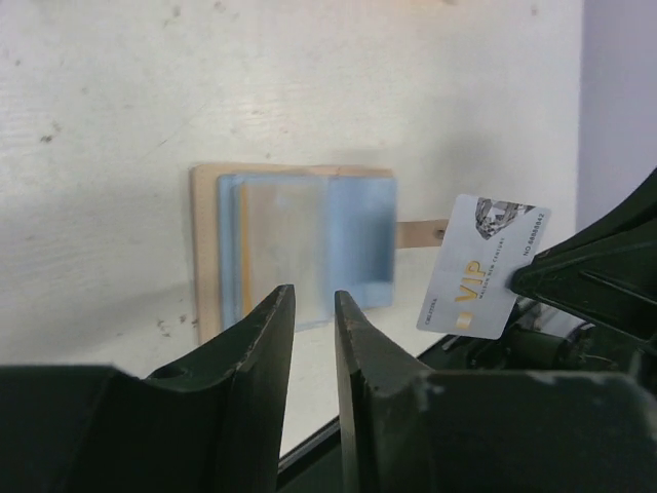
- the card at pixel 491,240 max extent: 83 millimetres
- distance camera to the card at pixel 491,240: 224 millimetres
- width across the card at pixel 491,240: 43 millimetres
